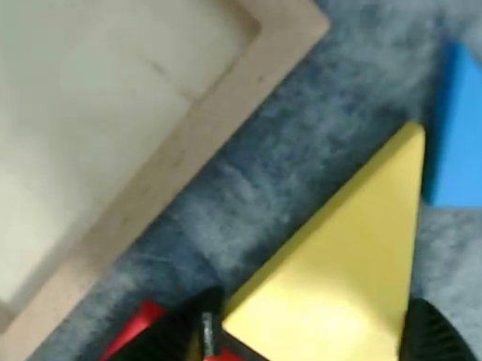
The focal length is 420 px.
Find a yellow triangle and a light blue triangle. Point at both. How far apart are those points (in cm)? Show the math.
Yellow triangle: at (344, 280), depth ≈ 10.3 cm
Light blue triangle: at (478, 140), depth ≈ 8.9 cm
Offset in the image plane ≈ 4.1 cm
Depth offset = 10.3 - 8.9 = 1.4 cm
Distance = √(offset in the image plane² + depth offset²) = √(4.1² + 1.4²) = 4.3 cm
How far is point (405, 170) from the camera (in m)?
0.092
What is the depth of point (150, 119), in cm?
9.7
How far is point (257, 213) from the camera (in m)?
0.107
